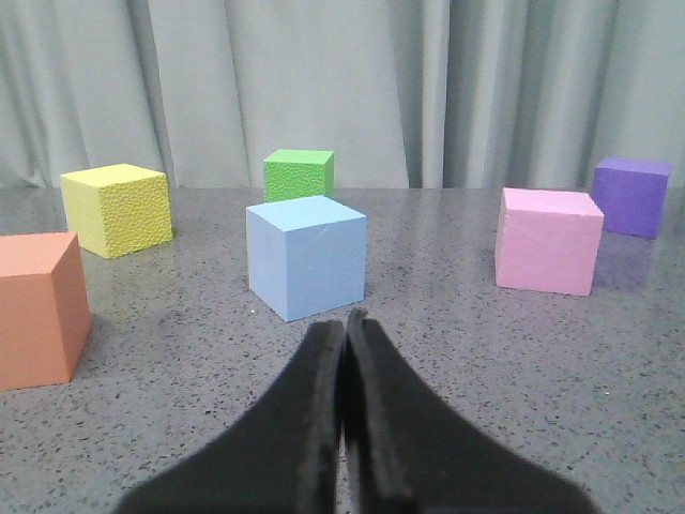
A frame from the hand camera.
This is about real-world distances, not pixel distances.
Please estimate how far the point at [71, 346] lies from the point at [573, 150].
~59.9 cm
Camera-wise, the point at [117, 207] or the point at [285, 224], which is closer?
the point at [285, 224]
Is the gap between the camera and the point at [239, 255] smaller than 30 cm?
no
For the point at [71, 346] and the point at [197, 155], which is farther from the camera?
the point at [197, 155]
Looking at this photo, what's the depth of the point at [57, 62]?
~58.9 cm
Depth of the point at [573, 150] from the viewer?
~66.1 cm
